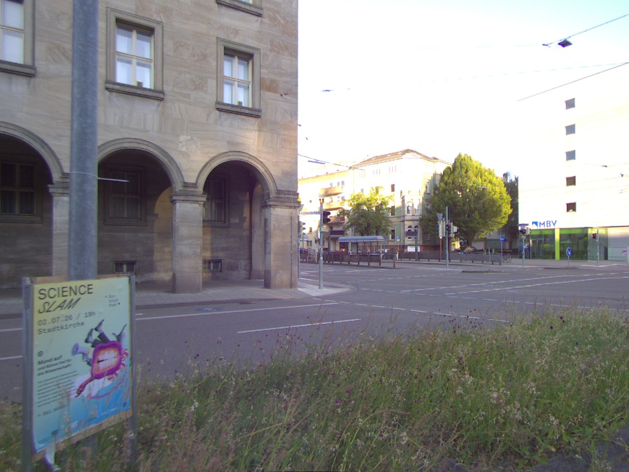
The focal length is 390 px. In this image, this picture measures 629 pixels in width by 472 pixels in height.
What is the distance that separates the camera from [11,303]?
1057 cm

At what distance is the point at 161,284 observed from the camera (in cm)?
1485

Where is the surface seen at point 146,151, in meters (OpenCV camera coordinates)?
(-5.85, -2.80, 13.37)

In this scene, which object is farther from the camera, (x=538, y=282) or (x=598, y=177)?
(x=598, y=177)

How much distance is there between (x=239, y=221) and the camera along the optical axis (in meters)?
18.3

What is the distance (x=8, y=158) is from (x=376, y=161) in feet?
196

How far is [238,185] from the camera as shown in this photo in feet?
59.9

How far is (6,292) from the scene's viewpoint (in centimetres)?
1248

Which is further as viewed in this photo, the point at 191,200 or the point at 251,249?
the point at 251,249

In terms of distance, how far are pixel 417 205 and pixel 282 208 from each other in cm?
5151

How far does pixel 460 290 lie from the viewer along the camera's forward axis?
14.9m

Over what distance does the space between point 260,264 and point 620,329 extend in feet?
48.1

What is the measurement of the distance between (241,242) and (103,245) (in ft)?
19.0

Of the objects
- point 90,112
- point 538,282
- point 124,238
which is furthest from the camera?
point 538,282

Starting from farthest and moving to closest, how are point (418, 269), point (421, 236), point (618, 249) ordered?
1. point (421, 236)
2. point (618, 249)
3. point (418, 269)

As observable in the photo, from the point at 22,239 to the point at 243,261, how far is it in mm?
8538

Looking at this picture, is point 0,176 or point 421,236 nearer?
point 0,176

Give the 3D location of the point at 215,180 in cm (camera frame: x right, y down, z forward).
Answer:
(-460, -247, 1798)

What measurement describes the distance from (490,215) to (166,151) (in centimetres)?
5680

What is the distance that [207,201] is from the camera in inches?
700

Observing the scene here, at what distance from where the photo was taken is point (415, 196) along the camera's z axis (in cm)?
6486

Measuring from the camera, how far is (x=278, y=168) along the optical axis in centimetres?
1558

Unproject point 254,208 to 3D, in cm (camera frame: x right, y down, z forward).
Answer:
(-287, -128, 1853)
